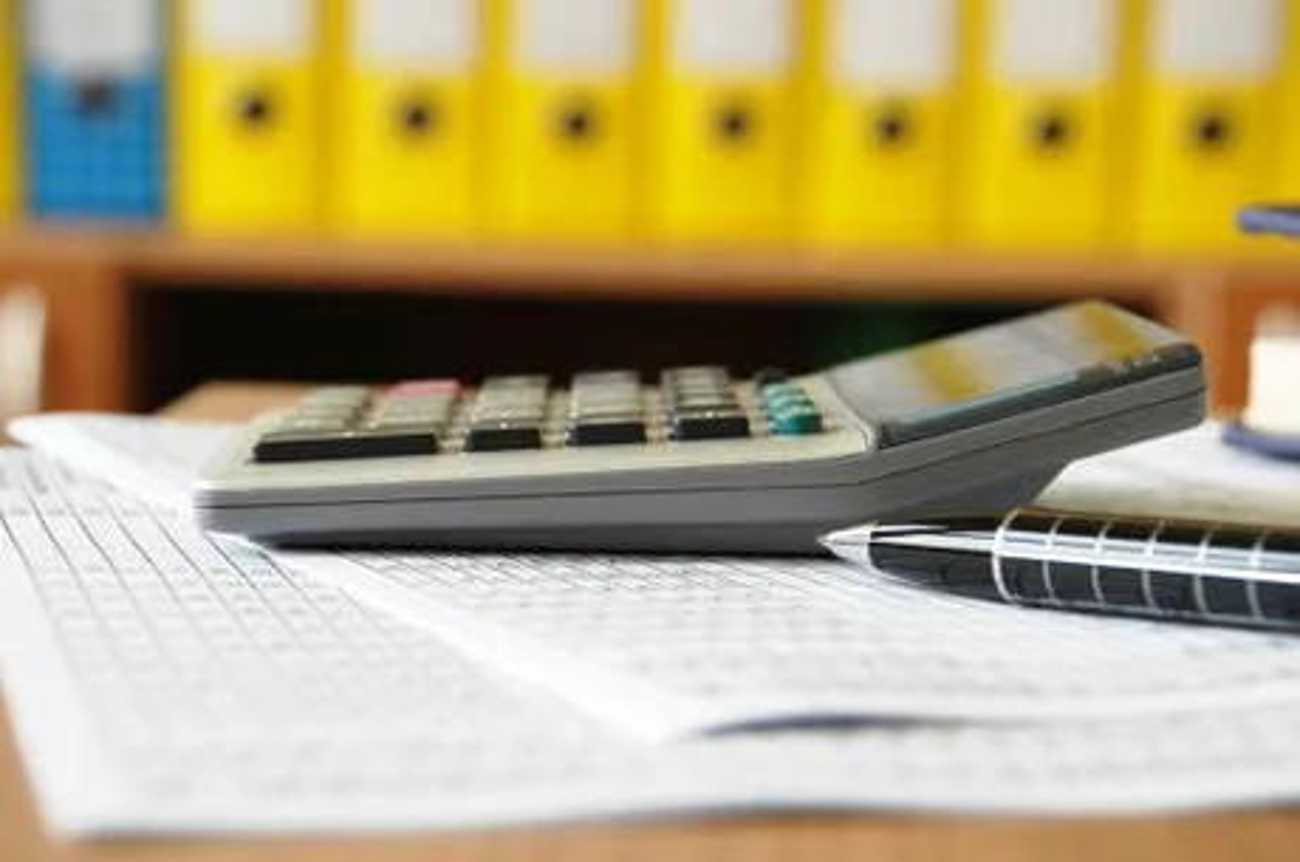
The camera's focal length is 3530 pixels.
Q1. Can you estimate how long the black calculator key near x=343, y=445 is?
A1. 25 millimeters

